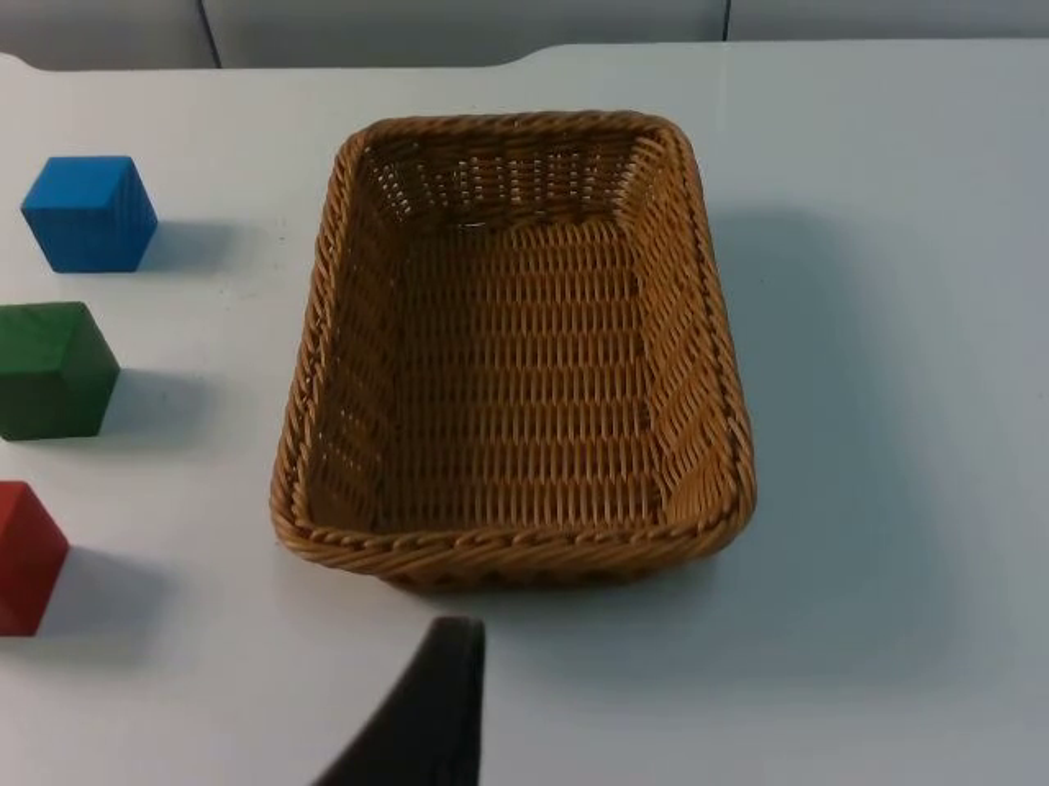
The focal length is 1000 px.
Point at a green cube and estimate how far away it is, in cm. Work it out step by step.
Position in the image: (59, 369)
Endpoints: (59, 303), (59, 436)
Span in pixels = 436 - 303 = 133 px
Actual span ≈ 6.8 cm
Distance from the camera = focal length * actual span / span in pixels = 1000 * 6.8 / 133 = 51.1 cm
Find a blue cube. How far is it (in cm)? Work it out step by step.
Position in the image: (89, 213)
Endpoints: (87, 158), (90, 271)
Span in pixels = sqrt((90 - 87)^2 + (271 - 158)^2) = 113 px
Actual span ≈ 6.6 cm
Distance from the camera = focal length * actual span / span in pixels = 1000 * 6.6 / 113 = 58.4 cm
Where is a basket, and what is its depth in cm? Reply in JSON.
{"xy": [515, 408], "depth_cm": 51.1}
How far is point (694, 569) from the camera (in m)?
0.452
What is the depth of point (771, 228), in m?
0.607
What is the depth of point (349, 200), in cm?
53.2
